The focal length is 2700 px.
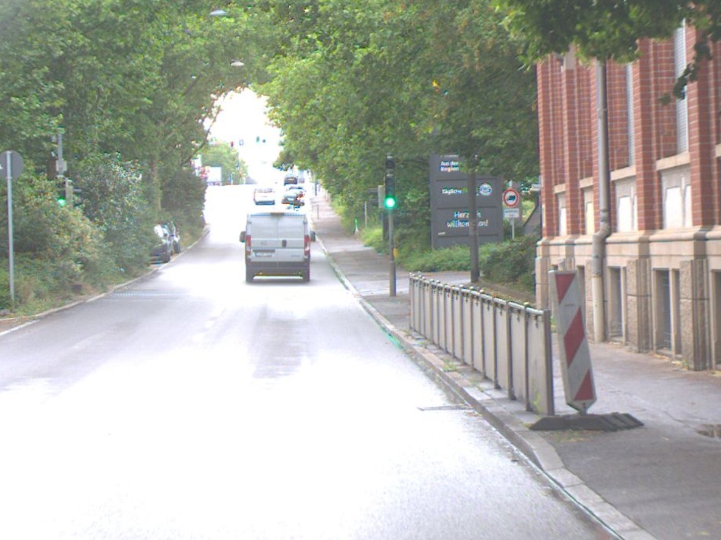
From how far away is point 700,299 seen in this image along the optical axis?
30.2 metres

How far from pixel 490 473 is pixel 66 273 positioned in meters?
39.5

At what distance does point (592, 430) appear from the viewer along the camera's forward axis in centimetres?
2101

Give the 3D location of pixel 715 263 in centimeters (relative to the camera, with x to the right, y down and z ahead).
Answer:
(363, -6, 2765)

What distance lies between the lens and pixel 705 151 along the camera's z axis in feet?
104

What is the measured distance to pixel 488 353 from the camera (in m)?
31.6

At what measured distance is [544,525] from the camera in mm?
15374

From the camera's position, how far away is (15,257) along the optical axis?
58.1 metres

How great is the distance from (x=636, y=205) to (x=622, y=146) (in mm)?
853

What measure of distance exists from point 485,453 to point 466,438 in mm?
1625

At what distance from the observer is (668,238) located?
32038 mm

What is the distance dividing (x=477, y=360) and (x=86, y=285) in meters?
32.5

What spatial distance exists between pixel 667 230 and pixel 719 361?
483 centimetres

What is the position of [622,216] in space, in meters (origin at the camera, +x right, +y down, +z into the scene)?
(3.57, -0.72, 36.84)

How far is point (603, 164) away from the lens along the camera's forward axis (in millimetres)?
40256

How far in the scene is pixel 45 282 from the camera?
5301cm

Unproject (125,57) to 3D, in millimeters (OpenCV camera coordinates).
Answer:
(-6254, -5638, 71932)
